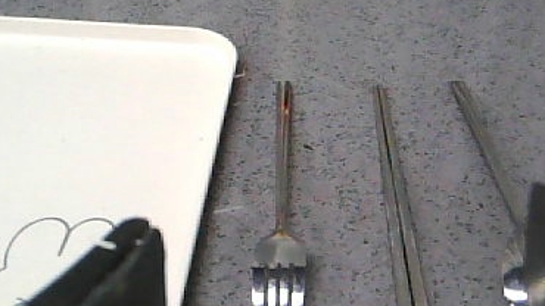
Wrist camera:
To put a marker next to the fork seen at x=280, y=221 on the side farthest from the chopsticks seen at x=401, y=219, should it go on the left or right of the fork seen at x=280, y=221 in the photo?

left

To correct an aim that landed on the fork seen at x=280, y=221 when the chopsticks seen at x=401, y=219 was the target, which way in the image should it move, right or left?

right

